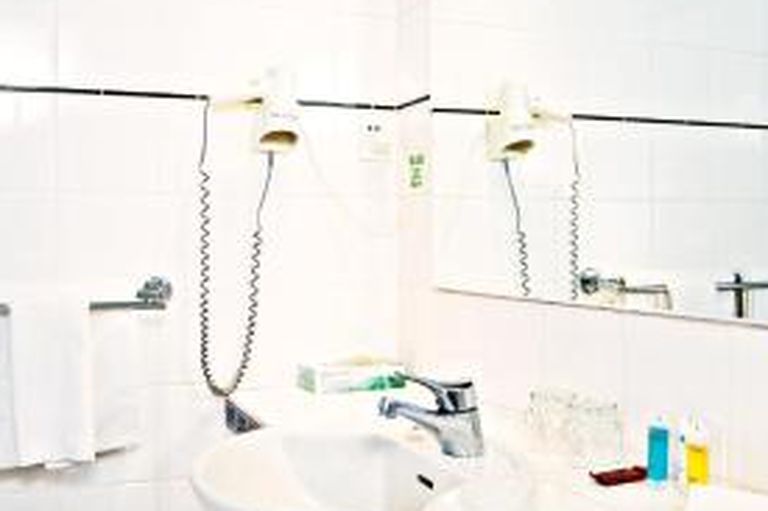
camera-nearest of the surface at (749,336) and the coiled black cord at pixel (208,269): The surface at (749,336).
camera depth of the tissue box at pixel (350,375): 1.90 meters.
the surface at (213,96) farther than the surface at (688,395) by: 0.63 meters.
